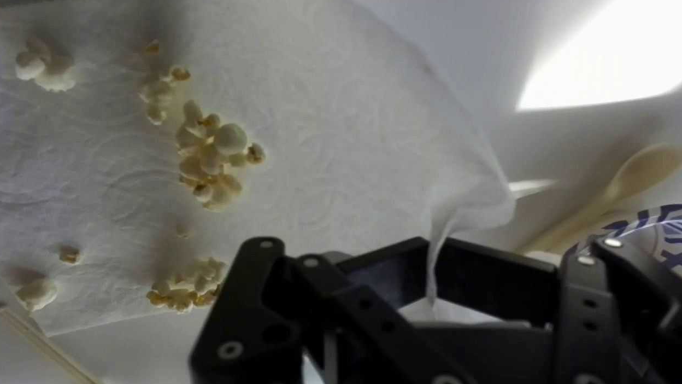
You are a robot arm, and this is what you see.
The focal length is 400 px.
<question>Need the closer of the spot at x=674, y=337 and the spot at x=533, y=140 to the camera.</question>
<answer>the spot at x=674, y=337</answer>
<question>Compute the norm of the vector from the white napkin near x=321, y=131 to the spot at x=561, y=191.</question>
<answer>6.3 in</answer>
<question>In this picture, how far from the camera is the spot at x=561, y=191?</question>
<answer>10.1 in</answer>
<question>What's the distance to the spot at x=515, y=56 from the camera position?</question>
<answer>7.8 in</answer>
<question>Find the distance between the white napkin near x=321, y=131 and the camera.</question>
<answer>8.6 in</answer>
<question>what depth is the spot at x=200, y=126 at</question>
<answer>8.1 in</answer>
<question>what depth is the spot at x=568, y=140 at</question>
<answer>9.2 in</answer>
